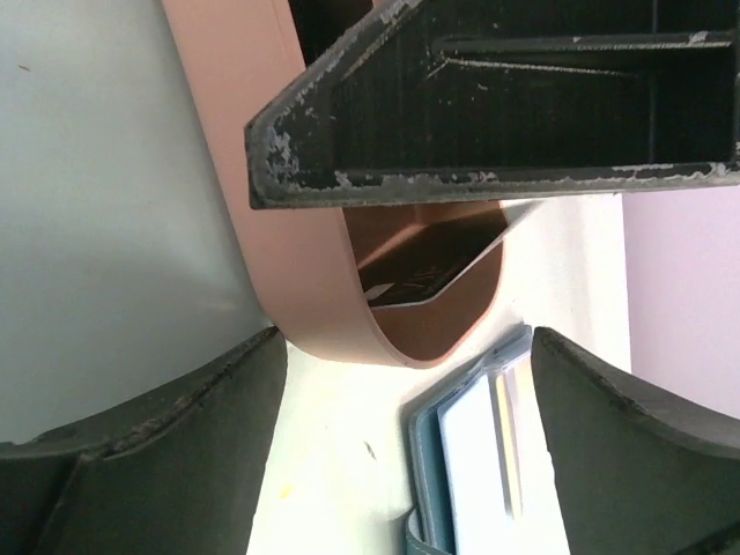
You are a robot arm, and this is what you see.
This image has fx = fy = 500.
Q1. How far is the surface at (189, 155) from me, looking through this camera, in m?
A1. About 0.136 metres

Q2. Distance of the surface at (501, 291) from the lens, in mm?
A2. About 304 millimetres

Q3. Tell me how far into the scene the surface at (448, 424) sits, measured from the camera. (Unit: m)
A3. About 0.216 metres

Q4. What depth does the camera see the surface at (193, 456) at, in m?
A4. About 0.089 metres

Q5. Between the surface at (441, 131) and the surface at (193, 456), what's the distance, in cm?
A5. About 7.0 centimetres

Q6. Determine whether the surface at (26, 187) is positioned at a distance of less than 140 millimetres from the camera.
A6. Yes

